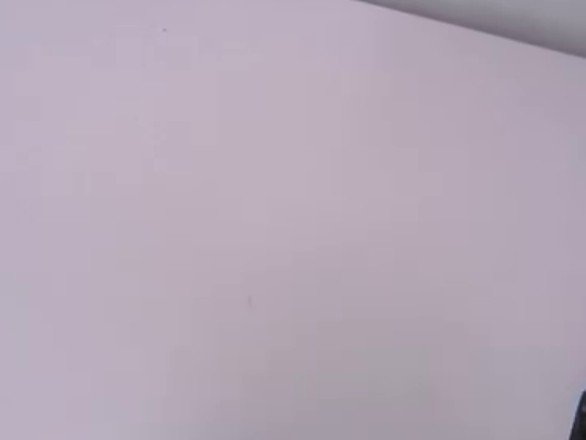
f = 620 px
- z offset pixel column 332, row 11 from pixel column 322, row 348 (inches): 3
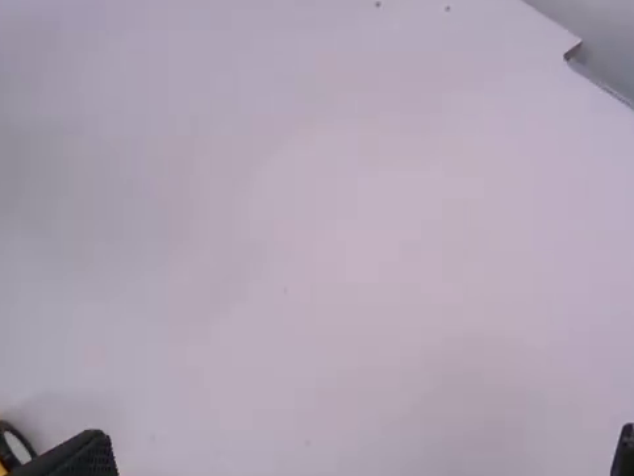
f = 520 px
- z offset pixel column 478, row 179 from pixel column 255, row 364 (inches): 2
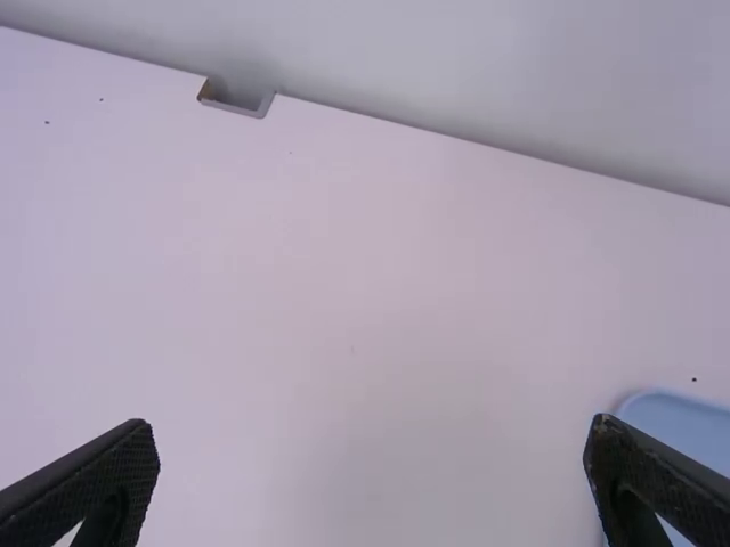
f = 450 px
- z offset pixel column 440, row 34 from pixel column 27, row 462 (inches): 2
